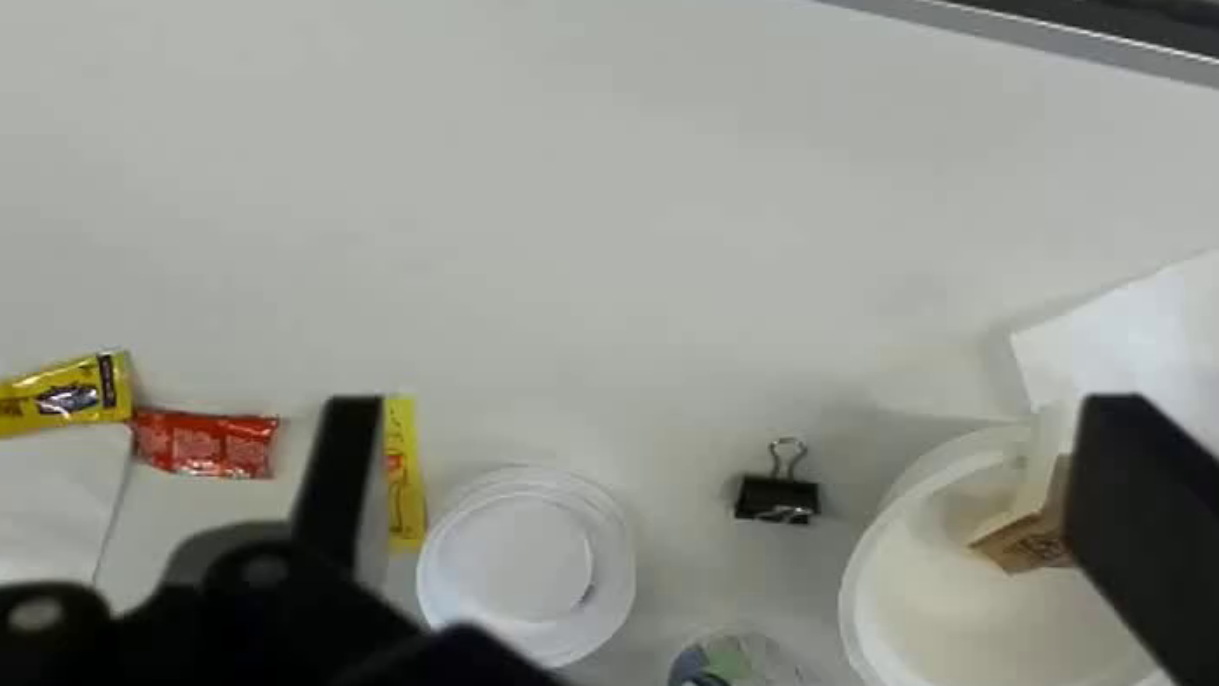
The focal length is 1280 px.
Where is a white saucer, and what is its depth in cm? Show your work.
Position in the image: (529, 568)
Opposite edges: (433, 523), (635, 598)
Apparent size = √((635 − 433)² + (598 − 523)²) = 215 px
True size ≈ 9.4 cm
Depth = focal length × true size / apparent size = 1280 × 9.4 / 215 = 56.0 cm
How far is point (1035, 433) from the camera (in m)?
0.51
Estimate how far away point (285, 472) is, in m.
0.56
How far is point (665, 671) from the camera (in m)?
0.60
